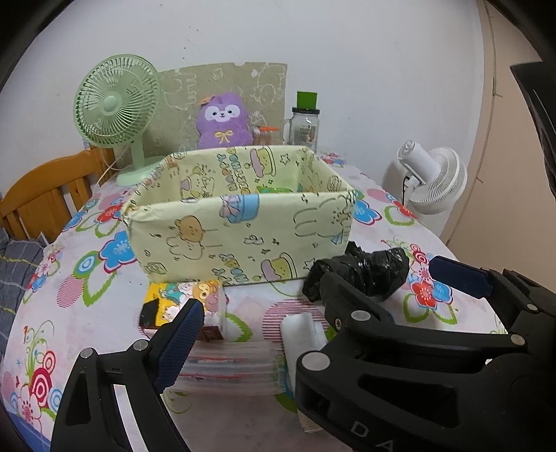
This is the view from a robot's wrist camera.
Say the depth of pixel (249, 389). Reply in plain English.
Roughly 13.1 cm from the viewpoint.
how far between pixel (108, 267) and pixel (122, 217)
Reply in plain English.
Just about 14.6 cm.
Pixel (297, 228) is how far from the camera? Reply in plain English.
17.1 cm, roughly.
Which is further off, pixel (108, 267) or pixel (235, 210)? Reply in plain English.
Pixel (108, 267) is further.
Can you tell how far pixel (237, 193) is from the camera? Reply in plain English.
Maybe 29.3 cm.
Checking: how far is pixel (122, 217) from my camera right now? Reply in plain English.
Estimated at 12.9 cm.
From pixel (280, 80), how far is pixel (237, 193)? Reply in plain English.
They're about 46.8 cm apart.
